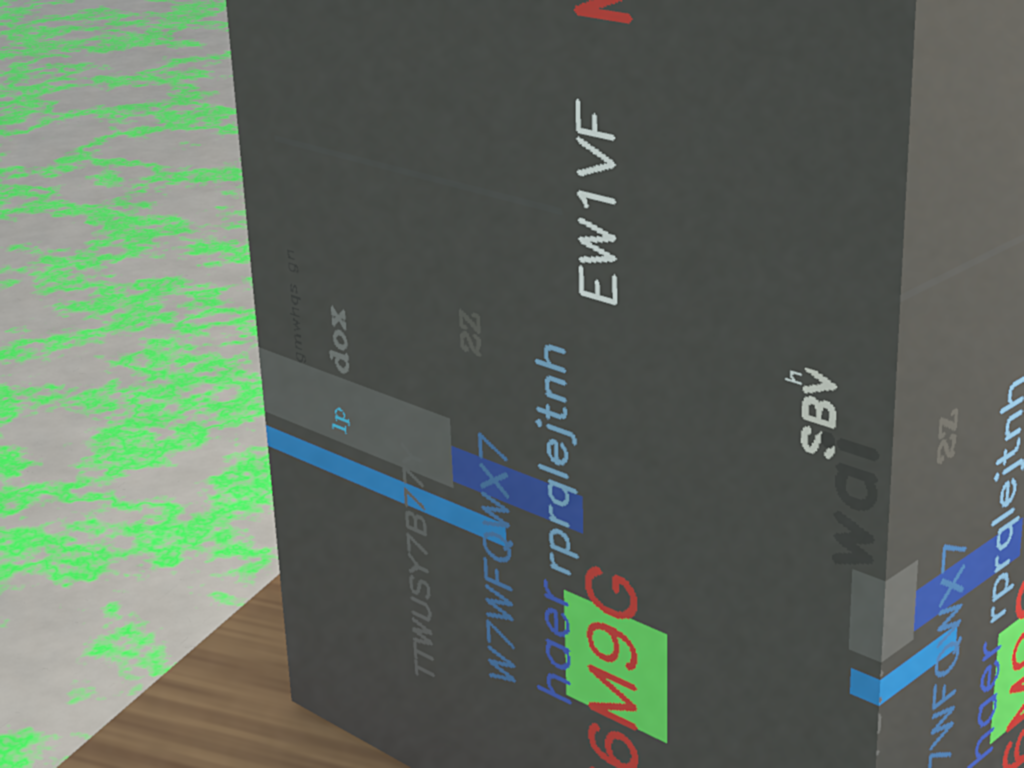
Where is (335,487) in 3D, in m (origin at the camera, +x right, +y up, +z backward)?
(-0.040, -0.023, -0.414)

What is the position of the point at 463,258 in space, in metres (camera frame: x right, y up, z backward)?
(-0.009, 0.025, -0.360)

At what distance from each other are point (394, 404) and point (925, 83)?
0.149 m

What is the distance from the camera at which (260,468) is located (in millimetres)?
2007

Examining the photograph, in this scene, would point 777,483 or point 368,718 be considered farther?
point 368,718

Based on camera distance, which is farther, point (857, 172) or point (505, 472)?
point (505, 472)

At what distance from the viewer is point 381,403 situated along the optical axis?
39.3cm

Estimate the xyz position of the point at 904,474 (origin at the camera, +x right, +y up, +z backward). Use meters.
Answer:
(0.065, -0.015, -0.306)

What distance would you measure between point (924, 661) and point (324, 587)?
0.155 meters

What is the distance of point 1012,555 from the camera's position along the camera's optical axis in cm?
34.4

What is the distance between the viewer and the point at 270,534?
1.864 m

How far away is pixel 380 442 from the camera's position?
39.7 cm

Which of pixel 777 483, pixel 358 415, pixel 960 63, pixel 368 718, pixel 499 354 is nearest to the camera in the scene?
pixel 960 63

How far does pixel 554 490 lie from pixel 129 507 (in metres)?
1.624

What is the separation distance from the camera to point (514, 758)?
399 mm

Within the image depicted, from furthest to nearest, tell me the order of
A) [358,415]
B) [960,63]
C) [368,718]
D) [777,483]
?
[368,718], [358,415], [777,483], [960,63]

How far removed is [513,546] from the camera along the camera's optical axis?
1.236 ft

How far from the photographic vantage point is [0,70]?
3804mm

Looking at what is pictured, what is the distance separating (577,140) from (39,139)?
3.111 metres

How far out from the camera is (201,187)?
2988mm

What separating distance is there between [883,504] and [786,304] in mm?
37

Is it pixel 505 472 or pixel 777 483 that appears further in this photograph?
pixel 505 472
